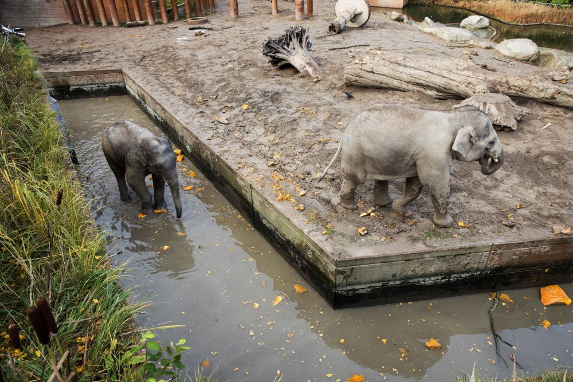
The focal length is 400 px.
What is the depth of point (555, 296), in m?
4.480
